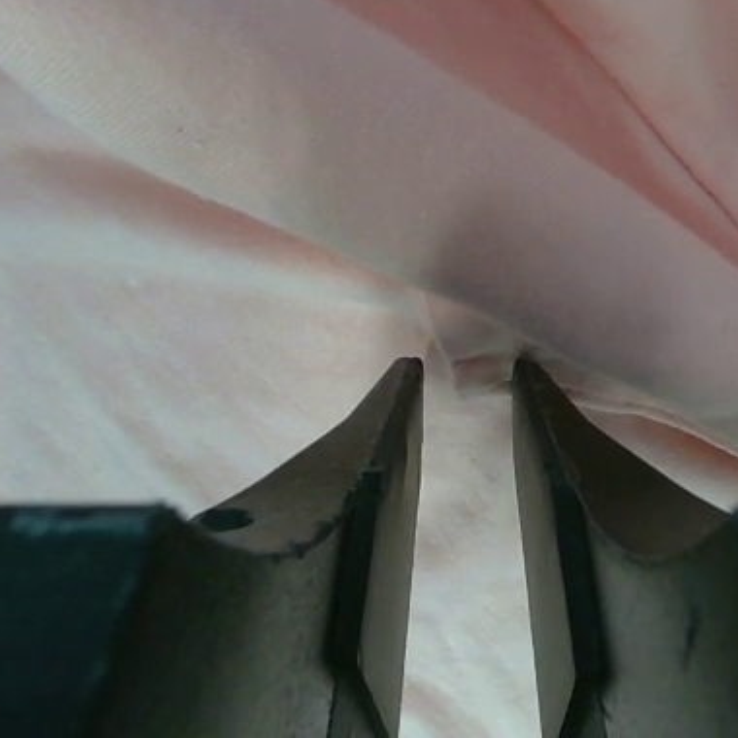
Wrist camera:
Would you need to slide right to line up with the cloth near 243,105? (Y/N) N
